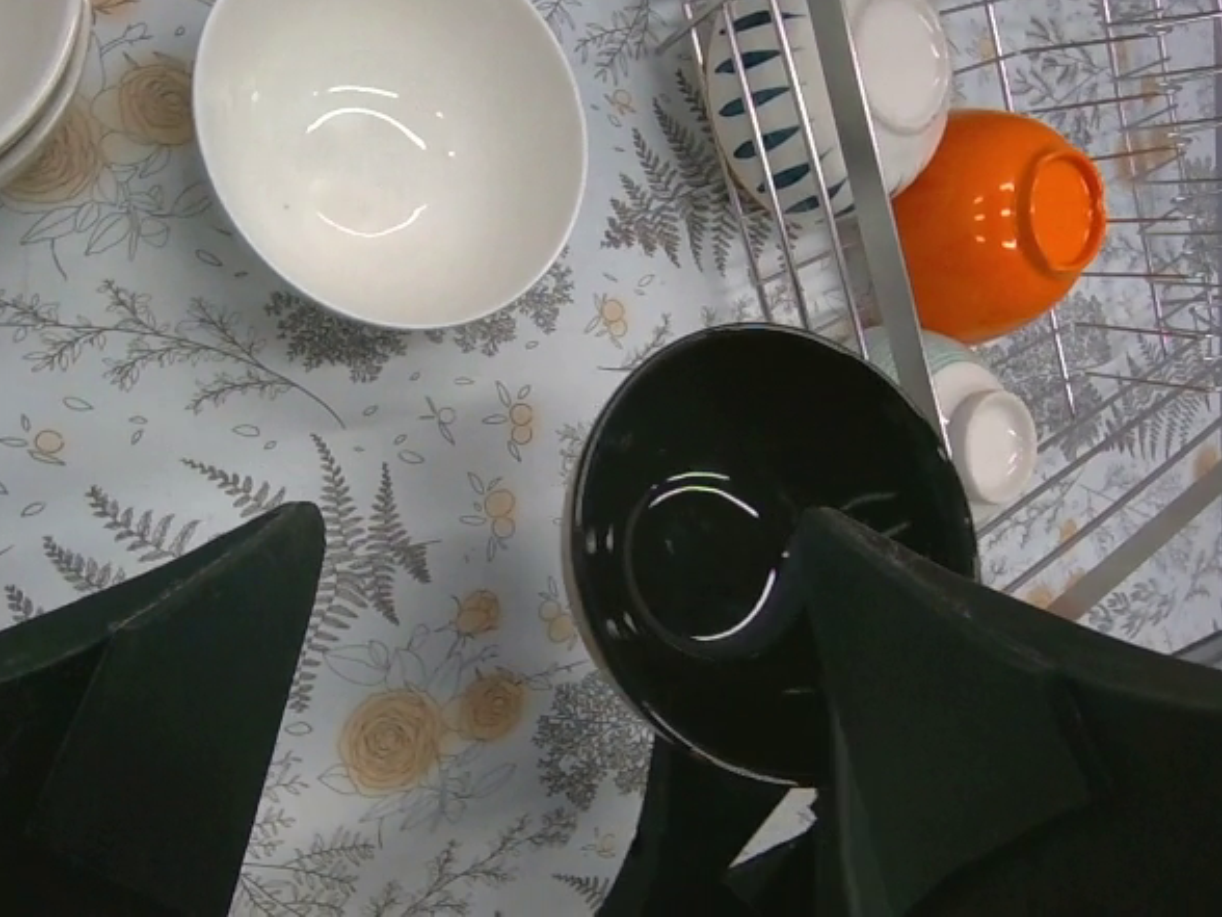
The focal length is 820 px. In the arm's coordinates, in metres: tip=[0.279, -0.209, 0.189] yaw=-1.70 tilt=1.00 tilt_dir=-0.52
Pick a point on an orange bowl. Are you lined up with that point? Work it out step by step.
Orange bowl: at (1000, 221)
Spot straight below the gripper: (328, 478)
Error right in the picture: about 0.265 m
Error up in the picture: about 0.110 m
Picture right, in the arm's axes = (cos(yaw), sin(yaw)) = (cos(-1.70), sin(-1.70)) = (-0.129, -0.992)
Picture up, in the arm's axes = (-sin(yaw), cos(yaw)) = (0.992, -0.129)
Move = error right * picture right + error up * picture up = 0.265 * (-0.129, -0.992) + 0.110 * (0.992, -0.129) = (0.075, -0.277) m
Goal = tip + move = (0.279, -0.209) + (0.075, -0.277) = (0.354, -0.486) m
Length of the move = sqrt(0.075^2 + (-0.277)^2) = 0.287 m
Lined up (within 0.02 m)? 0.287 >= 0.02, so no
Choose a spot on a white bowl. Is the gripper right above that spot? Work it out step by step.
White bowl: at (389, 121)
Spot straight below the gripper: (328, 478)
Error right in the picture: about 0.014 m
Error up in the picture: about 0.125 m
Picture right, in the arm's axes = (cos(yaw), sin(yaw)) = (cos(-1.70), sin(-1.70)) = (-0.129, -0.992)
Picture up, in the arm's axes = (-sin(yaw), cos(yaw)) = (0.992, -0.129)
Move = error right * picture right + error up * picture up = 0.014 * (-0.129, -0.992) + 0.125 * (0.992, -0.129) = (0.122, -0.030) m
Goal = tip + move = (0.279, -0.209) + (0.122, -0.030) = (0.401, -0.239) m
Length of the move = sqrt(0.122^2 + (-0.030)^2) = 0.126 m
Lined up (within 0.02 m)? 0.126 >= 0.02, so no
